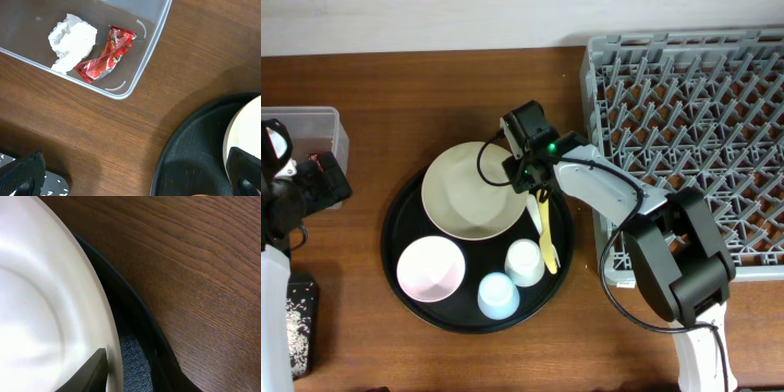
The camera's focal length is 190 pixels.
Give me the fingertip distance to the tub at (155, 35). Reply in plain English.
Roughly 11.6 inches.

